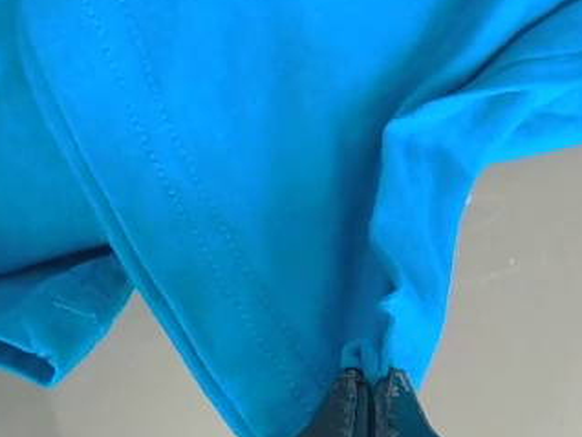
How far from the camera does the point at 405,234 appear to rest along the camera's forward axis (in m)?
0.20

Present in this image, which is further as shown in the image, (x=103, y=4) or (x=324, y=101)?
(x=324, y=101)

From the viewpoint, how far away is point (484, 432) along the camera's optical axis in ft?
0.86

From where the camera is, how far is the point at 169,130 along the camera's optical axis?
0.19m

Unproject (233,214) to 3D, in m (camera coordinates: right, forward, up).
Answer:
(-0.015, 0.197, 0.001)

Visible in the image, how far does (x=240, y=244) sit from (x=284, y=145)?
1.15 inches

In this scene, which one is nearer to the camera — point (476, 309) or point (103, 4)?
point (103, 4)

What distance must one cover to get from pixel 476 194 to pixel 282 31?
0.08 meters

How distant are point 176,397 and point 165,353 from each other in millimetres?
16

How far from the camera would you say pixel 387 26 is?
0.20 m

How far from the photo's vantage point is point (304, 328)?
0.20m

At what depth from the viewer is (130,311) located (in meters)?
0.21

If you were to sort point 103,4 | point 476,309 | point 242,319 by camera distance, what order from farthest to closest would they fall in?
point 476,309 > point 242,319 > point 103,4

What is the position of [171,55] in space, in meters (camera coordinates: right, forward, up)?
(-0.029, 0.183, 0.039)

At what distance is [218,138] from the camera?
193mm

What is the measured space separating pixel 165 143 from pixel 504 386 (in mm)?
154

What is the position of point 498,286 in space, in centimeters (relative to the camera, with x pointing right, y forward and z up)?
(7.1, 23.9, -2.3)

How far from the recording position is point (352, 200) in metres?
0.20

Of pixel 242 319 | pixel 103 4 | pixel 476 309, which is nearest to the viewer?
pixel 103 4

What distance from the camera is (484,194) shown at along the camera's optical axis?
225mm

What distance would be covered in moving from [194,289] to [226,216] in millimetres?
21

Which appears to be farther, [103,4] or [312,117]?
[312,117]

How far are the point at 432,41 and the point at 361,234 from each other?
0.06 m
